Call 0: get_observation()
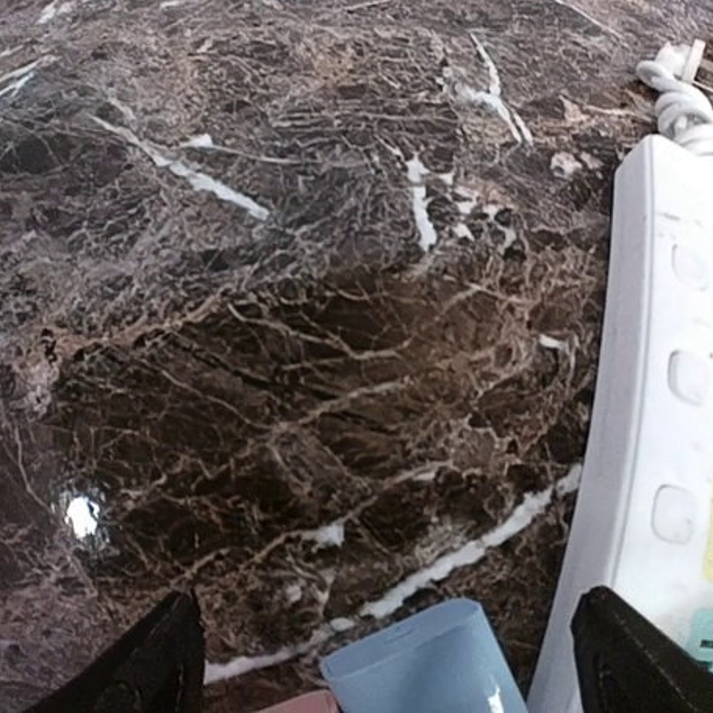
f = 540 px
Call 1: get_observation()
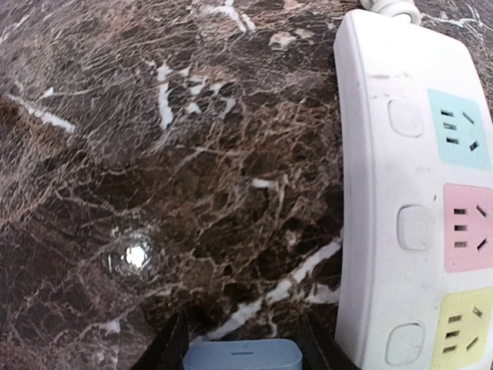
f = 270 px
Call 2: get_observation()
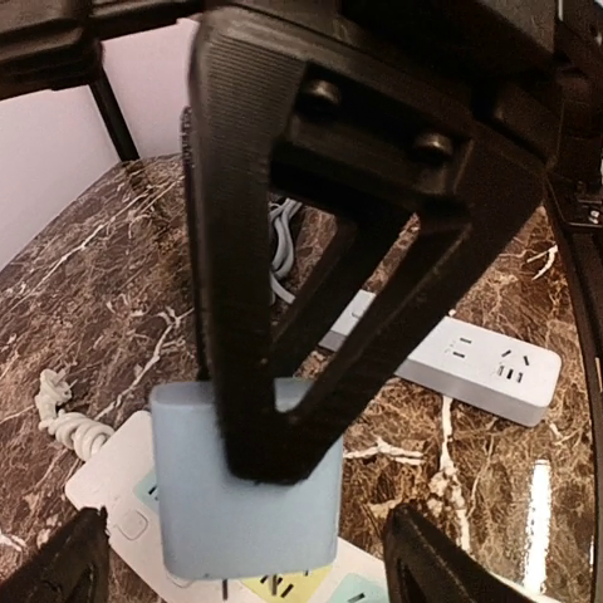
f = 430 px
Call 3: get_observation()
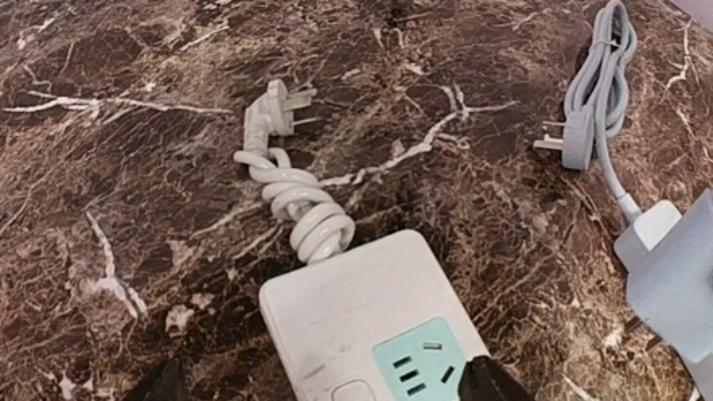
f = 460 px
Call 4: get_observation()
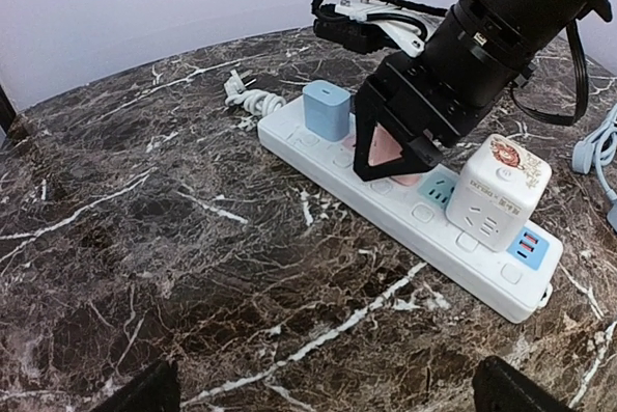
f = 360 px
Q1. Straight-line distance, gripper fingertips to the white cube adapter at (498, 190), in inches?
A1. ~6.8 inches

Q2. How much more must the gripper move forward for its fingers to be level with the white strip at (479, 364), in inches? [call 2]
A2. ~5.3 inches

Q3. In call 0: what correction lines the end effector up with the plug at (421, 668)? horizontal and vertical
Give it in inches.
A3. 0.2 inches right; 1.1 inches down

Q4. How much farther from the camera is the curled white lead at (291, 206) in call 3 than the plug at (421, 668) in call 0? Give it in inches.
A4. 4.3 inches

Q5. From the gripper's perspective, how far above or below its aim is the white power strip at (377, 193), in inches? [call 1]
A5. 2.1 inches up

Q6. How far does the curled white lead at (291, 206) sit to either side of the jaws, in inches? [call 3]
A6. 0.7 inches left

